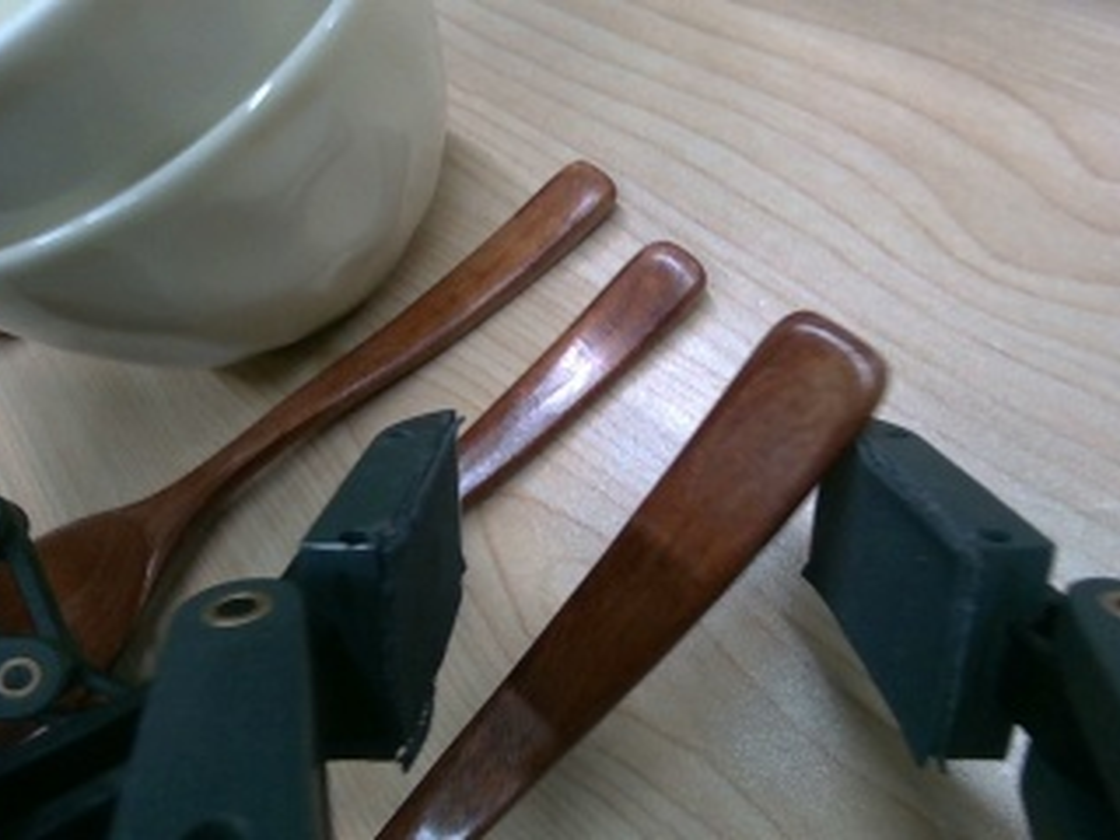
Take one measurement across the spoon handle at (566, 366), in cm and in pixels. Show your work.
Real span ≈ 1.2 cm
Edge pixels: (550, 351), (593, 393)
Apparent span = √((593 − 550)² + (393 − 351)²) = 60 px
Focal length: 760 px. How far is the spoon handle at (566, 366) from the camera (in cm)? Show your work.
Depth = focal length × real span / apparent span = 760 × 1.2 / 60 = 15.2 cm
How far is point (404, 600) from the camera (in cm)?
7.4
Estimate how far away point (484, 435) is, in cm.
14.5
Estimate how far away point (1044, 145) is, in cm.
14.3
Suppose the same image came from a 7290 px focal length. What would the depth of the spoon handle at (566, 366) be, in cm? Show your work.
Depth = focal length × real span / apparent span = 7290 × 1.2 / 60 = 145.8 cm
